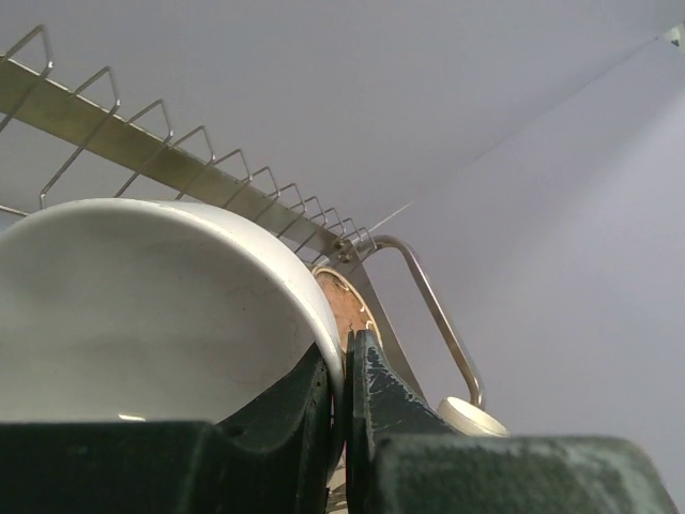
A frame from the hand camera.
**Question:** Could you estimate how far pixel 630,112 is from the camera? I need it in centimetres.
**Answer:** 79.6 centimetres

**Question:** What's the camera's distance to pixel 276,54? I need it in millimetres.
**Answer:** 539 millimetres

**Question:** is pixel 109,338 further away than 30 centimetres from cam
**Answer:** no

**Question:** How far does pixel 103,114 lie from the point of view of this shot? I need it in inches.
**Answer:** 9.4 inches

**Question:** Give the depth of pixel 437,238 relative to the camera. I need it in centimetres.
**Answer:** 93.3 centimetres

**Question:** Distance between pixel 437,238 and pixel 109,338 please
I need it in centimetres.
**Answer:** 82.3 centimetres

